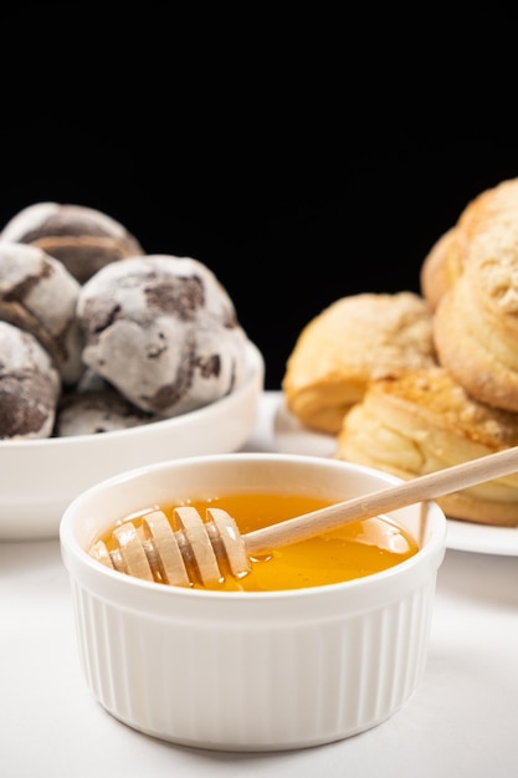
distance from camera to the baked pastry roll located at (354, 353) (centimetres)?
Roughly 55.7 centimetres
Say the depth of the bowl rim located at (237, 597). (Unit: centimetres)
Roughly 37.2 centimetres
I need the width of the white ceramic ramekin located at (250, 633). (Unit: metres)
Roughly 0.079 metres
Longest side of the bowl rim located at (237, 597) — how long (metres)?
Roughly 0.089 metres
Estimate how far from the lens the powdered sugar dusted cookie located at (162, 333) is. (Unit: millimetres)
Roughly 505 millimetres
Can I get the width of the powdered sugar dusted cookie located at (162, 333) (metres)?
Roughly 0.054 metres
